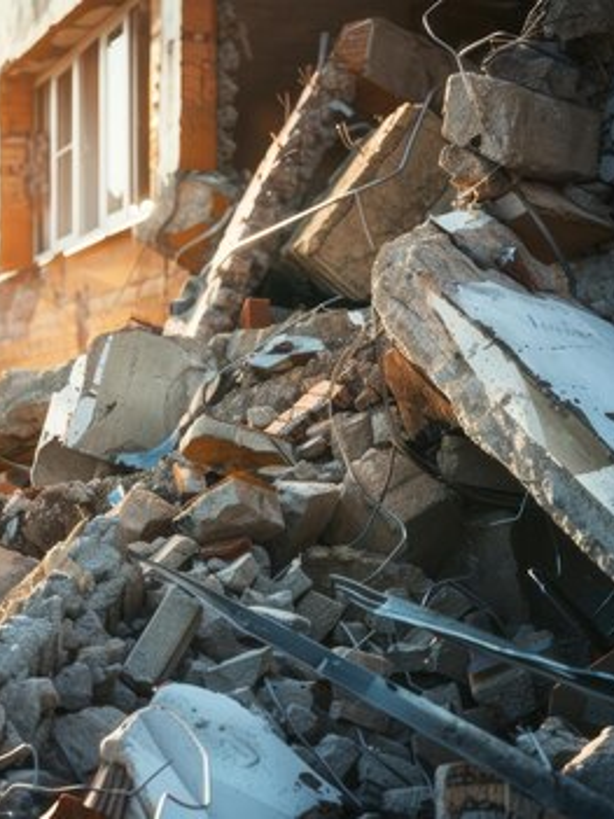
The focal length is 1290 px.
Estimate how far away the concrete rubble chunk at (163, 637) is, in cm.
349.6
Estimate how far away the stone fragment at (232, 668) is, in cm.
334.6
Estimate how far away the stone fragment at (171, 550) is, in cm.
390.6
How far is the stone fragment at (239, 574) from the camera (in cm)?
372.5
